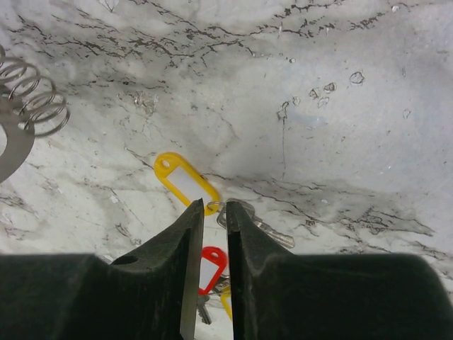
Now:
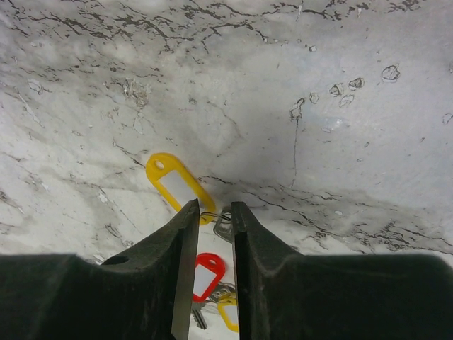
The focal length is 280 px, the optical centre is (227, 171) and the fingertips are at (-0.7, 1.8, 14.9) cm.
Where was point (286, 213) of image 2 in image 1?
[279, 204]
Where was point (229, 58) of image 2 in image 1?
[224, 70]
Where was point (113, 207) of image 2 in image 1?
[123, 207]
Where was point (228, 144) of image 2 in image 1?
[226, 144]
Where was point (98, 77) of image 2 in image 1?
[112, 90]
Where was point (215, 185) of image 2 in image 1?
[215, 182]
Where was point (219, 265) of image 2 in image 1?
[221, 258]
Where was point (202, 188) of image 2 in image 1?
[205, 182]
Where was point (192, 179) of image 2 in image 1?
[197, 174]
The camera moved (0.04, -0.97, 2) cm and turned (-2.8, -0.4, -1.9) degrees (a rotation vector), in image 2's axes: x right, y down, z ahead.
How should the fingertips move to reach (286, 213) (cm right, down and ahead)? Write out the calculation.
In image 1: (279, 204)
Lens distortion: small
Corrected for the turn = (279, 204) rotated by (2.8, 0.4, 1.9) degrees = (280, 192)
Disparity in y = 192 − 213 = -21 px
Pixels from centre = 192 − 171 = 21 px
Depth = (focal length × move down − pixels from centre × move ahead) ÷ disparity = (280 × (-0.97) − 21 × 2) ÷ (-21) = (-271.6 − 42) ÷ (-21) = -313.6 ÷ (-21) = 14.9 cm
Right of the camera = (x − centre x) × depth ÷ focal length = (286 − 227) × 14.9 ÷ 280 = 3.1 cm
Down from the camera = (y − centre y) × depth ÷ focal length = (213 − 171) × 14.9 ÷ 280 = 2.2 cm
From the fingertips = (right, down, depth) − fingertips = (3.1, 2.2, 14.9) − (-0.7, 1.8, 14.9) = (3.8, 0.4, 0.0) cm
Between the fingers? maybe
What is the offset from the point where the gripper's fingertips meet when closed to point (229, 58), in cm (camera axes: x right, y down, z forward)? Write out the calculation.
In image 1: (224, 70)
Lens distortion: small
Corrected for the turn = (224, 70) rotated by (2.8, 0.4, 1.9) degrees = (230, 54)
Disparity in y = 54 − 58 = -4 px, too small to triangulate
Estimated depth ≈ 11.2 cm
Right of the camera = (x − centre x) × depth ÷ focal length = (229 − 227) × 11.2 ÷ 280 = 0.1 cm
Down from the camera = (y − centre y) × depth ÷ focal length = (58 − 171) × 11.2 ÷ 280 = -4.5 cm
From the fingertips = (right, down, depth) − fingertips = (0.1, -4.5, 11.2) − (-0.7, 1.8, 14.9) = (0.8, -6.3, -3.7) cm
Between the fingers? no
